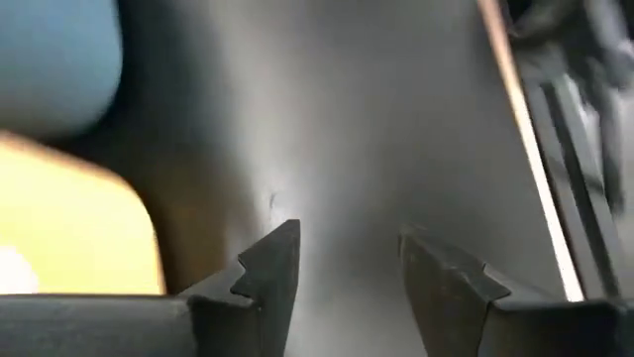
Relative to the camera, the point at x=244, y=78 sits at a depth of 22 cm.
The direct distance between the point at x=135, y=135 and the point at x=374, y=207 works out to 17 cm.
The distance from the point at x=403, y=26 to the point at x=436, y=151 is 9 cm.
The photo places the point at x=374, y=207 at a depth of 19 cm.
